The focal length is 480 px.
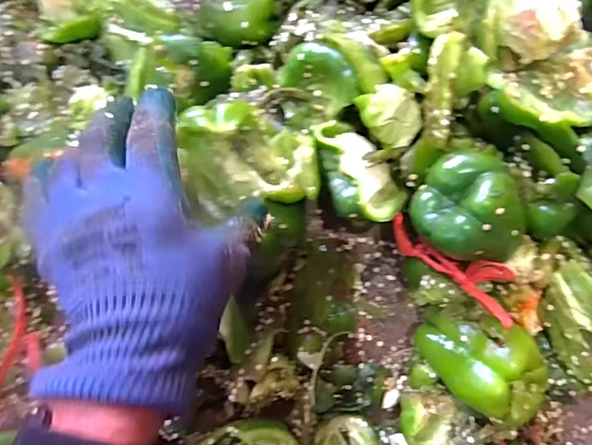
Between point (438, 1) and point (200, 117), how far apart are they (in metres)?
0.178

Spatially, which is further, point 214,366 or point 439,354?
point 214,366

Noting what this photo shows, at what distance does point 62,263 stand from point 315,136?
0.555 feet

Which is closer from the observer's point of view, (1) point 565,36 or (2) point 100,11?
(1) point 565,36

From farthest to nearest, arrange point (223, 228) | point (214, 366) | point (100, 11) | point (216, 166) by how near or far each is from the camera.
point (100, 11)
point (214, 366)
point (216, 166)
point (223, 228)

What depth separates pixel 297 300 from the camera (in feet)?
1.281

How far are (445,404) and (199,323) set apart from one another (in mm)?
218

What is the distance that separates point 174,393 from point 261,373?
0.141 meters

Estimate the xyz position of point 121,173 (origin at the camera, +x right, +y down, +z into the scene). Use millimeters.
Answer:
(-87, -24, 251)

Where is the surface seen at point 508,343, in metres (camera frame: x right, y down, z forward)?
(0.145, 0.083, 0.309)

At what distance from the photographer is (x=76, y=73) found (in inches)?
17.31

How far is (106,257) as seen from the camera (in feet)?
0.781

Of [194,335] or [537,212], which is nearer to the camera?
[194,335]

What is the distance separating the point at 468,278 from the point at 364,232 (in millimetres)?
103

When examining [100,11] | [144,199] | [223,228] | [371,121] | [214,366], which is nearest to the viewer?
[144,199]

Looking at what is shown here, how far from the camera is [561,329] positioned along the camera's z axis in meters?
0.335

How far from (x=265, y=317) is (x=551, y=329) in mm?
221

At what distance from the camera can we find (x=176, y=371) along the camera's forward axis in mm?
235

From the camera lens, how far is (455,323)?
0.341 meters

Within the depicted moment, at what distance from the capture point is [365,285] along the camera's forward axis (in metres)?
0.390

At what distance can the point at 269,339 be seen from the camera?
1.224ft

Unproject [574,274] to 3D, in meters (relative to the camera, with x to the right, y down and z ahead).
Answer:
(0.198, 0.037, 0.320)

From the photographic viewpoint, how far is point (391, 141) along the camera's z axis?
325mm
